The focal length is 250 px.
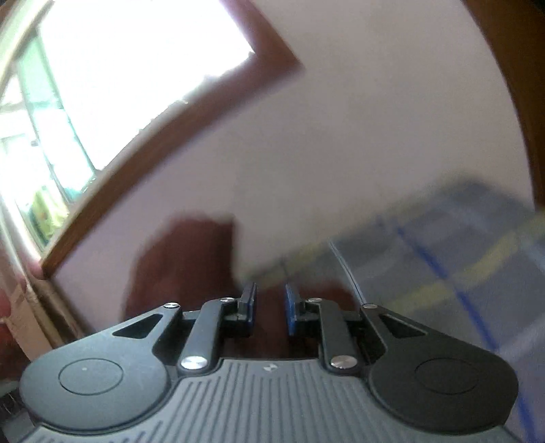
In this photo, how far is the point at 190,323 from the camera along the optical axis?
81 millimetres

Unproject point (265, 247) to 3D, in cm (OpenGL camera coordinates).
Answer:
(-0.5, -3.7, -54.7)

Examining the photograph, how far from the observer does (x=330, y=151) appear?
45.0cm

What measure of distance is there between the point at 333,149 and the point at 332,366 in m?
0.448

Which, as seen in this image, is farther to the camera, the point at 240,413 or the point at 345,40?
the point at 345,40

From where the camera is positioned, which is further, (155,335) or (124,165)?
(124,165)

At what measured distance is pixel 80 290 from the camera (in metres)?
0.707

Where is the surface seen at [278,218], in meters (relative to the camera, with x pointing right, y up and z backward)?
(0.021, 0.023, -0.518)

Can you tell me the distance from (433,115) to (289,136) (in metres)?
0.299

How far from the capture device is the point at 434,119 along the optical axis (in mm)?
380

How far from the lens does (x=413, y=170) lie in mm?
428

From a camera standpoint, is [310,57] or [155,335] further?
[310,57]

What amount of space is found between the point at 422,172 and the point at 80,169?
37.36 inches

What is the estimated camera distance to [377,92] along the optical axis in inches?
15.37

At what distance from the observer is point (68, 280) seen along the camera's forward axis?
70.3cm

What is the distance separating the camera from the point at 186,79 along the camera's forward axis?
0.486 m

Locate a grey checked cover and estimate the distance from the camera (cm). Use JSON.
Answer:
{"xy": [459, 256], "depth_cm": 24.8}

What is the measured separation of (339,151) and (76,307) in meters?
1.040
